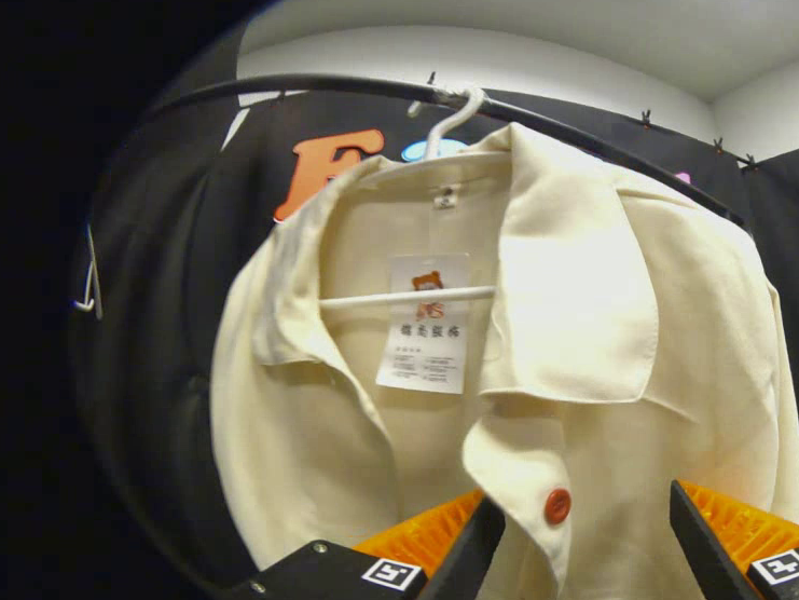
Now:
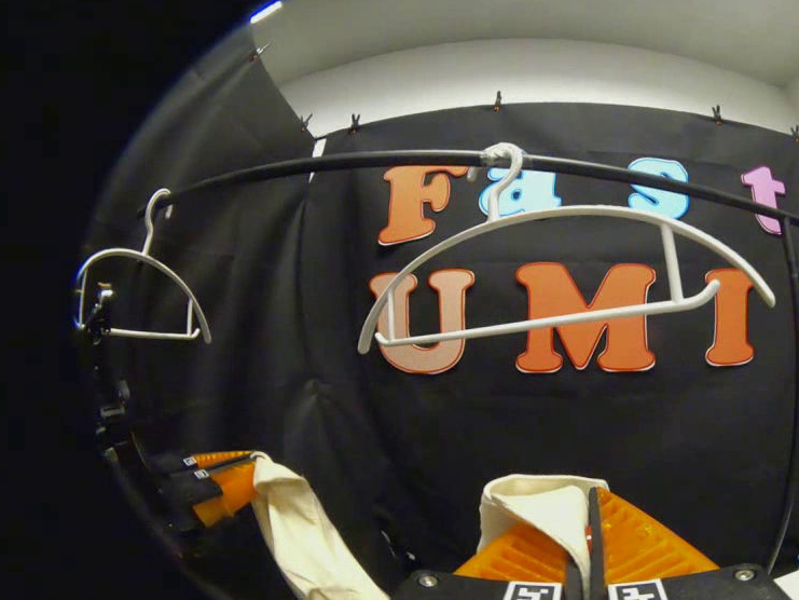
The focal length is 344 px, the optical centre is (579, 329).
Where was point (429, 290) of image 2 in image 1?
hidden
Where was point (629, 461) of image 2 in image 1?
hidden
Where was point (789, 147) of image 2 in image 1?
[710, 157]
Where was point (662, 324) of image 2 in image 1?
hidden
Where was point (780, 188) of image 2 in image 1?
hidden
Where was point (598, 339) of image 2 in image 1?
hidden
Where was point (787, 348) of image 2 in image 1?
hidden
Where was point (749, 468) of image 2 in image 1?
hidden
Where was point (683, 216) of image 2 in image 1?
hidden
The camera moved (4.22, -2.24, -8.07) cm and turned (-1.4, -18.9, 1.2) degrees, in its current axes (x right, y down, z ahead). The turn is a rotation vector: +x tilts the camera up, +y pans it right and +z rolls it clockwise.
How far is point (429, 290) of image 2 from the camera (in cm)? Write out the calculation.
In image 1: hidden, so can't triangulate
Depth: about 89.7 cm
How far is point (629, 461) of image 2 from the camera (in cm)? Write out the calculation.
In image 1: hidden, so can't triangulate
Depth: about 86.2 cm
